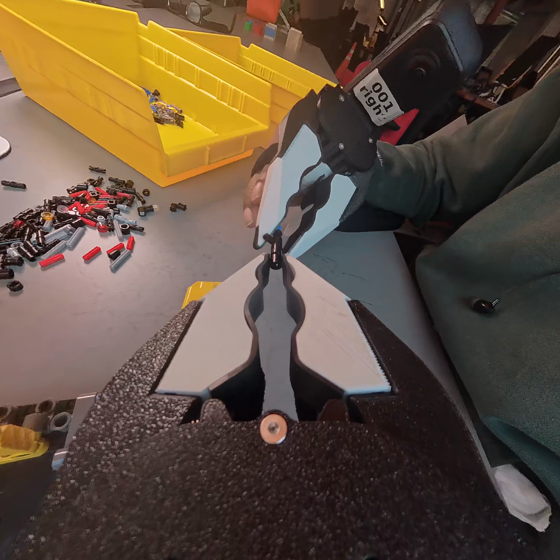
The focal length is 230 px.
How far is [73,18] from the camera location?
328mm

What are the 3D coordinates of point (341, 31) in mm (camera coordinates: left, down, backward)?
(-854, -3475, -3284)

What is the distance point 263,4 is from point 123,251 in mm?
3138

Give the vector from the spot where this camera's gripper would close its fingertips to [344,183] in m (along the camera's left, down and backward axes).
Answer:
(-0.054, -0.066, -0.043)

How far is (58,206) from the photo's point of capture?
8.61 inches

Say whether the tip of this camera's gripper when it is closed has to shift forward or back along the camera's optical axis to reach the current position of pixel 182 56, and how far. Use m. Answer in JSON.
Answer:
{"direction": "forward", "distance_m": 0.229}

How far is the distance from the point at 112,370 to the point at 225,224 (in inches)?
7.21

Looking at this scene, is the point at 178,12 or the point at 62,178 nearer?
the point at 62,178

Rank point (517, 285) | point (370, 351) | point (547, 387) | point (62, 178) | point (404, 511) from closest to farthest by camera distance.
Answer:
point (404, 511)
point (370, 351)
point (547, 387)
point (517, 285)
point (62, 178)

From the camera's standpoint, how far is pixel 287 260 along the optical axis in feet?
0.41

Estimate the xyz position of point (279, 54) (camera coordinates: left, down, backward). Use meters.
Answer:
(0.003, -0.842, -0.877)

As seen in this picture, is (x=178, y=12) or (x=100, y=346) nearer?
(x=100, y=346)

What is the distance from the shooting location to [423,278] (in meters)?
0.28

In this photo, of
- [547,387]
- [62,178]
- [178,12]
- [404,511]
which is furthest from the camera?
[178,12]

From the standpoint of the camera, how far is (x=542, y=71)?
9.025 ft

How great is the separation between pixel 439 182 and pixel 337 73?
13.574ft

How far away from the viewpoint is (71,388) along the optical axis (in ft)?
0.48

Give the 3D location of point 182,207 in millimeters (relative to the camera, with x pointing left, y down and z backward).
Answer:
(112, -84, -271)

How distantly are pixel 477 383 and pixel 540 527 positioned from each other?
0.11m

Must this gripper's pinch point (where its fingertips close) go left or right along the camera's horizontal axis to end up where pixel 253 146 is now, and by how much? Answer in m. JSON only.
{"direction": "left", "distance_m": 0.041}

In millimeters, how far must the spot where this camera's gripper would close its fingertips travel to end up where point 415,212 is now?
318

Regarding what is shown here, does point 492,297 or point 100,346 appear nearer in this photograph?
point 100,346

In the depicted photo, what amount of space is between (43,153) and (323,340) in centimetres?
38.2

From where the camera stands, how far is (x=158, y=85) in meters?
0.42

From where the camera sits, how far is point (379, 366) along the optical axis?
0.231 ft

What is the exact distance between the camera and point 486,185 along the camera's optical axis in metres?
0.30

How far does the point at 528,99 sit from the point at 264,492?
0.42 metres
